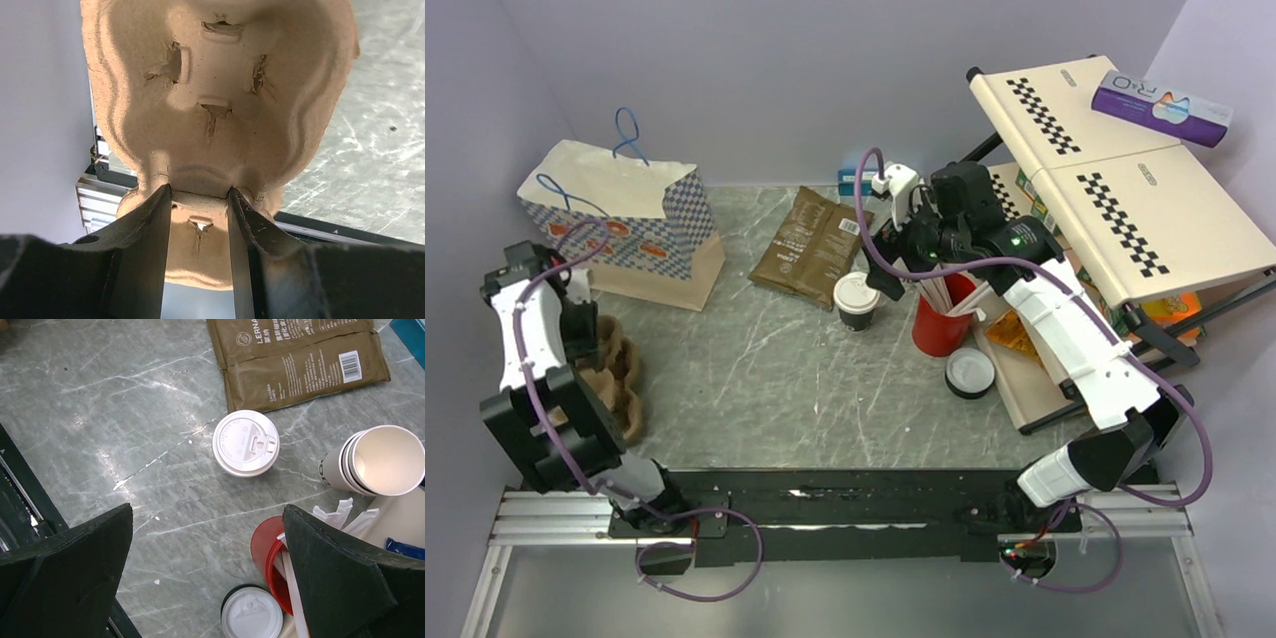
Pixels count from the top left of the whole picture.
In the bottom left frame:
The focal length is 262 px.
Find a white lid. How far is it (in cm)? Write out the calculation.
Position in the image: (245, 443)
Opposite edges: (212, 443), (279, 443)
Span in pixels = 279 - 212 = 67 px
Real span ≈ 8.8 cm
Depth = focal length · real span / span in pixels = 262 · 8.8 / 67 = 34.4 cm
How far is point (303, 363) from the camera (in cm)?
43.1
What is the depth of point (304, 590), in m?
0.114
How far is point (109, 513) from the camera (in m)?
0.123
